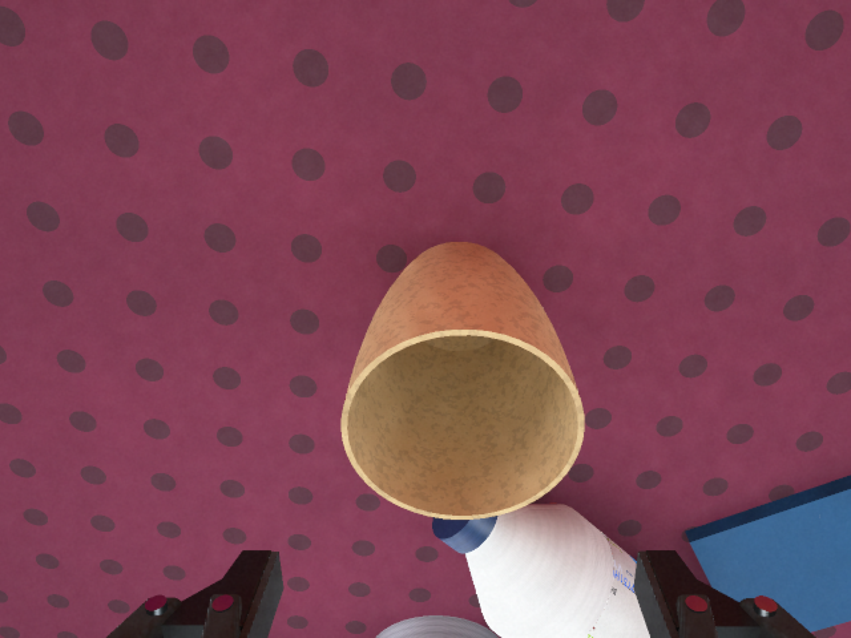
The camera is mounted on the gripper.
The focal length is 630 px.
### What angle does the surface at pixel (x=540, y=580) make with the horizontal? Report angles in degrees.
42

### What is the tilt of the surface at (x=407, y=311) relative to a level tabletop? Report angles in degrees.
88

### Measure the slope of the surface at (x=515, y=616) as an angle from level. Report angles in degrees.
34

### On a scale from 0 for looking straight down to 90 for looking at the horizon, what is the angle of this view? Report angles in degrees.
30

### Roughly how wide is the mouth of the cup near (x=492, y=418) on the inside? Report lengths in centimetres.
7.1

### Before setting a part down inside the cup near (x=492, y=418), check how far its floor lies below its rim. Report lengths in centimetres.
8.7

